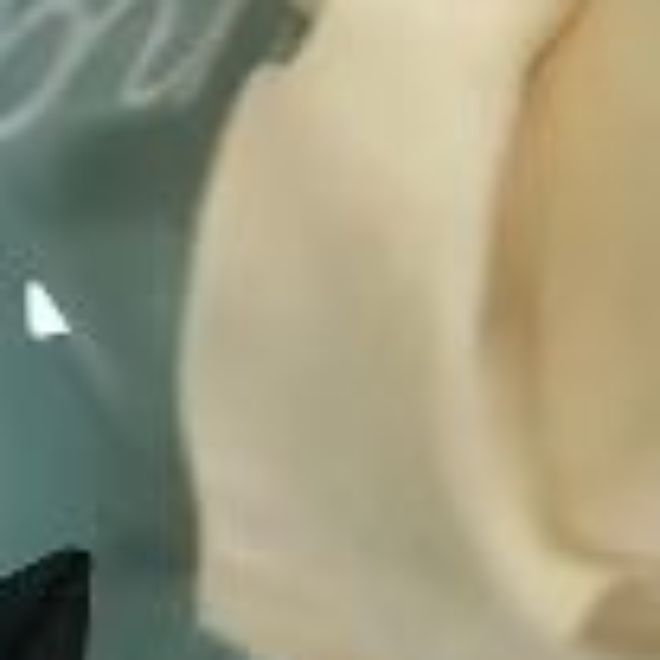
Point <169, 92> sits 18.8 centimetres from the camera.
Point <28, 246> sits 18.7 centimetres from the camera.
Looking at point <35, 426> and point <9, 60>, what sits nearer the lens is point <9, 60>.
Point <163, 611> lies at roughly 23.4 centimetres from the camera.
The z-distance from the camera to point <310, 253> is 20.5 centimetres.
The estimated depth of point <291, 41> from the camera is 19.6 centimetres.
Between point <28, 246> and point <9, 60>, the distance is 2.4 centimetres.
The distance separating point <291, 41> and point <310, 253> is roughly 2.8 centimetres.
